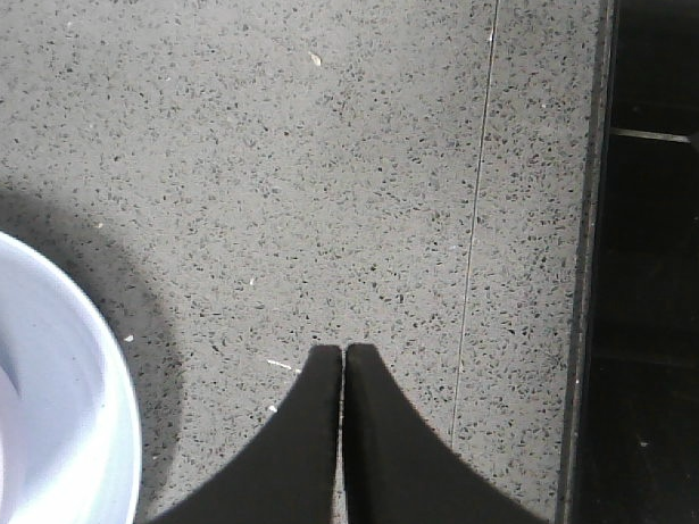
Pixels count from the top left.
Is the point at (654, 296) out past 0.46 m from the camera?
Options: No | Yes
No
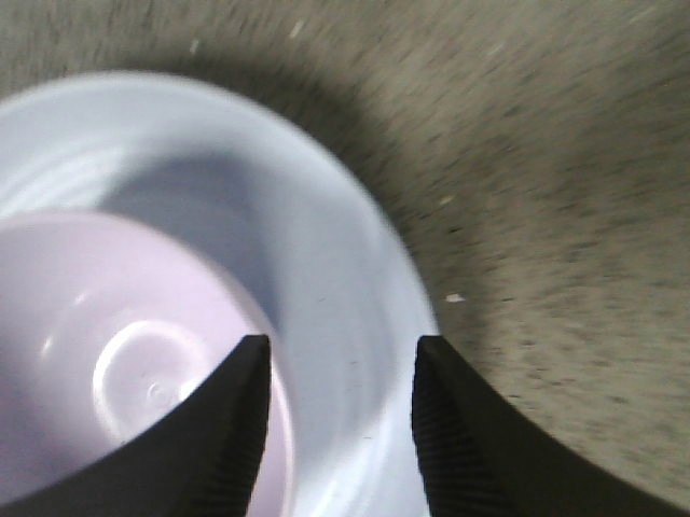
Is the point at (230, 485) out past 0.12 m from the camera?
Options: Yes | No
No
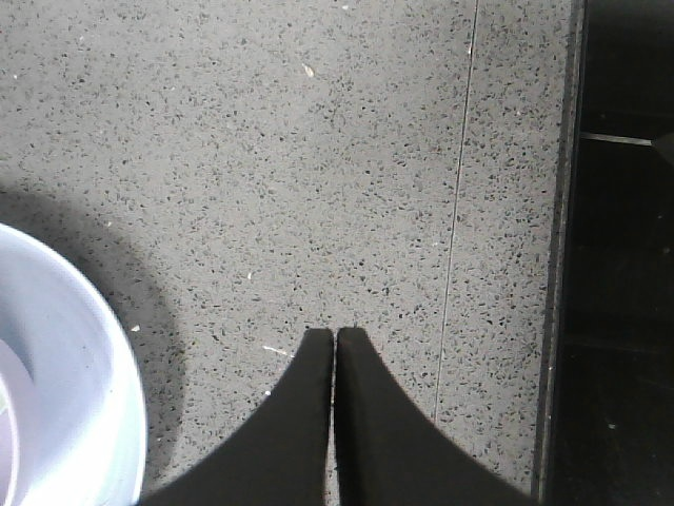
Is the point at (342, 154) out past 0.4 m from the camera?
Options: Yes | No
No
